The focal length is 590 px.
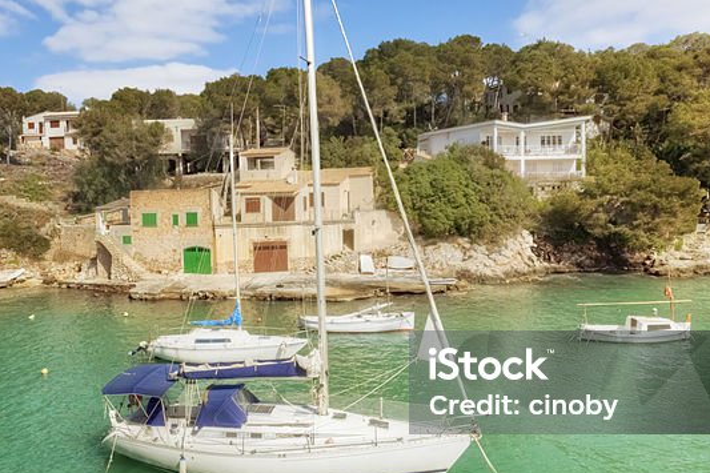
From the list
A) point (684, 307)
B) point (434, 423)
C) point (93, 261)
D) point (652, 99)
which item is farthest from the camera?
point (652, 99)

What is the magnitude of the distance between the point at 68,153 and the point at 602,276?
5617 cm

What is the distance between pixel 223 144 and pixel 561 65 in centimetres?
3350

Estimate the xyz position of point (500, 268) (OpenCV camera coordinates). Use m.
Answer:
(9.55, 2.15, 42.08)

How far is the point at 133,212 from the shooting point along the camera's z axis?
129 feet

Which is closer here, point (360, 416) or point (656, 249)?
point (360, 416)

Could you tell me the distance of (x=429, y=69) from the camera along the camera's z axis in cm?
5978

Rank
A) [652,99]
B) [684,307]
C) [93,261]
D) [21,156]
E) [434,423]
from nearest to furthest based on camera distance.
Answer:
[434,423] → [684,307] → [93,261] → [652,99] → [21,156]

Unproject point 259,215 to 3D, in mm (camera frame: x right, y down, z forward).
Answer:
(-6803, -1486, 40594)

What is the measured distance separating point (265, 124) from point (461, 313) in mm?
33078

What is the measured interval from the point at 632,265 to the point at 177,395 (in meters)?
35.5

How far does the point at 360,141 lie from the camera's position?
53.8 meters

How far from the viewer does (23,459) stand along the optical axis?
1504cm

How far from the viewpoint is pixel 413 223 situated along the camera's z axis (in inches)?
1734

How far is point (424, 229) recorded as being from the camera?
43.1 m

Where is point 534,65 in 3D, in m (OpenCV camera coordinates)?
(16.84, -16.43, 59.86)

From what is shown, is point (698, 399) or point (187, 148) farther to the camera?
point (187, 148)

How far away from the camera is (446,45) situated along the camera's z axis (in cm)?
6423

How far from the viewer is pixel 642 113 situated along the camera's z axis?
5435cm

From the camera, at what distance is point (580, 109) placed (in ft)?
195

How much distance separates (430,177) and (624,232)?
13.1 m

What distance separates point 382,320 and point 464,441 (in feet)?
45.4

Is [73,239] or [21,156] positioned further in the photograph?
[21,156]
